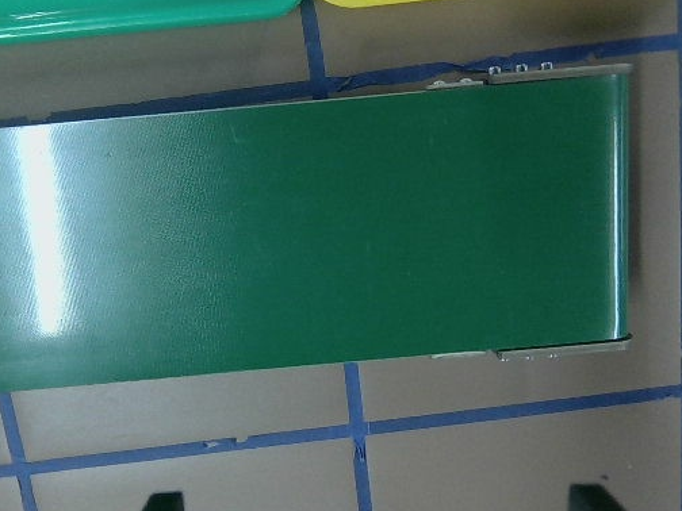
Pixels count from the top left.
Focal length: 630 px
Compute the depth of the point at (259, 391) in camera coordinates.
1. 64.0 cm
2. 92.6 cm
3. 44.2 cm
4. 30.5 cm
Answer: 3. 44.2 cm
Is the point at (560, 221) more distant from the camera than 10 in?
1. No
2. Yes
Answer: 2. Yes
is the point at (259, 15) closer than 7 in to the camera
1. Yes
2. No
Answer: 2. No
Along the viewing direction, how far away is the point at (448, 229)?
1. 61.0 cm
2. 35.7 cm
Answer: 2. 35.7 cm
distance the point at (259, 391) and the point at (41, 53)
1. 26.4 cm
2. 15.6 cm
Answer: 1. 26.4 cm
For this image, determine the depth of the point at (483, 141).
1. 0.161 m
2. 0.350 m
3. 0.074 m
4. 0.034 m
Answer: 2. 0.350 m
